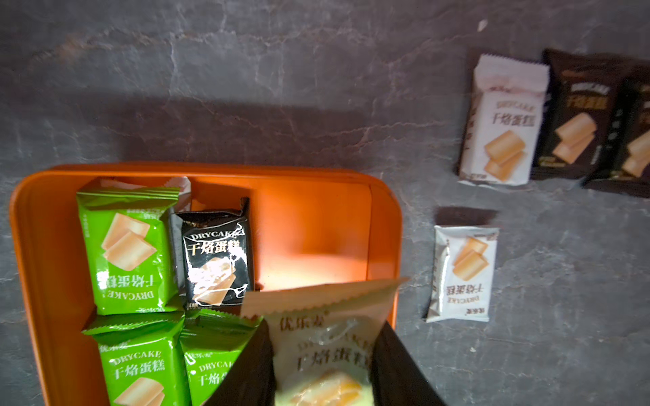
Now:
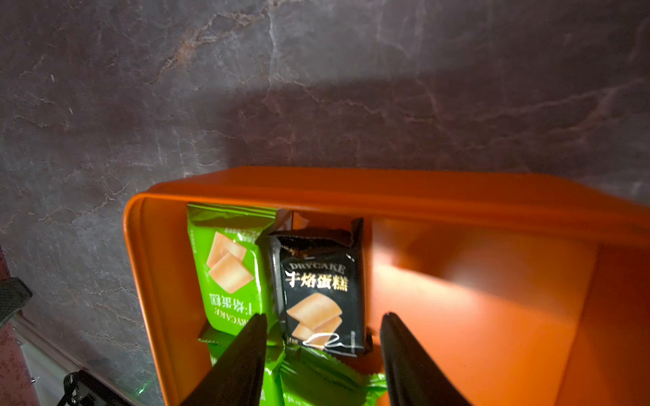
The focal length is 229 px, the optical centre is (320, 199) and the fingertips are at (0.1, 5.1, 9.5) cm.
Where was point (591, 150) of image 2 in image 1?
[363, 156]
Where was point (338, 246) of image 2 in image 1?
[231, 217]
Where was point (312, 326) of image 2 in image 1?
[211, 285]
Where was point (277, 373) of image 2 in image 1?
[177, 340]
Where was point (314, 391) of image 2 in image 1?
[213, 342]
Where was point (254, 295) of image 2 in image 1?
[156, 266]
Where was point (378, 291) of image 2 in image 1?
[263, 254]
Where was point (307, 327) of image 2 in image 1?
[206, 287]
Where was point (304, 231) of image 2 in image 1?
[202, 211]
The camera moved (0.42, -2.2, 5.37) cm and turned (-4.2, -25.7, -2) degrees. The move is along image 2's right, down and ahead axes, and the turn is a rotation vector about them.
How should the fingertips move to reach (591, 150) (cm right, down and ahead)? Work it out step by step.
Match in image 1: (363, 156)
Lens distortion: small
Without the rotation = (363, 156) rotated by (4.2, 25.7, 2) degrees = (493, 130)
Parallax in x = 493 − 591 = -98 px
Pixels from centre = 493 − 320 = 173 px
Depth = (focal length × move right − pixels from centre × move ahead) / parallax = (229 × 0.42 − 173 × 5.37) / (-98) = (96.18 − 929.01) / (-98) = -832.83 / (-98) = 8.5 cm
Right of the camera = (x − centre x) × depth / focal length = (591 − 320) × 8.5 / 229 = 10.1 cm
Down from the camera = (y − centre y) × depth / focal length = (150 − 199) × 8.5 / 229 = -1.8 cm
From the fingertips = (right, down, depth) − fingertips = (10.1, -1.8, 8.5) − (0.1, 5.1, 9.5) = (10.0, -6.9, -1.0) cm
If I closed now, would that point be between the fingertips? no
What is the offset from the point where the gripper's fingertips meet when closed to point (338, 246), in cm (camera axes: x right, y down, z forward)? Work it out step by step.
Match in image 1: (231, 217)
Lens distortion: small
Without the rotation = (231, 217) rotated by (4.2, 25.7, 2) degrees = (338, 198)
Parallax in y = 198 − 246 = -48 px
Pixels from centre = 198 − 199 = -1 px
Depth = (focal length × move down − pixels from centre × move ahead) / parallax = (229 × (-2.2) − (-1) × 5.37) / (-48) = (-503.8 − (-5.37)) / (-48) = -498.43 / (-48) = 10.4 cm
Right of the camera = (x − centre x) × depth / focal length = (338 − 320) × 10.4 / 229 = 0.8 cm
Down from the camera = (y − centre y) × depth / focal length = (246 − 199) × 10.4 / 229 = 2.1 cm
From the fingertips = (right, down, depth) − fingertips = (0.8, 2.1, 10.4) − (0.1, 5.1, 9.5) = (0.7, -3.0, 0.9) cm
If I closed now, would that point be between the fingertips? no
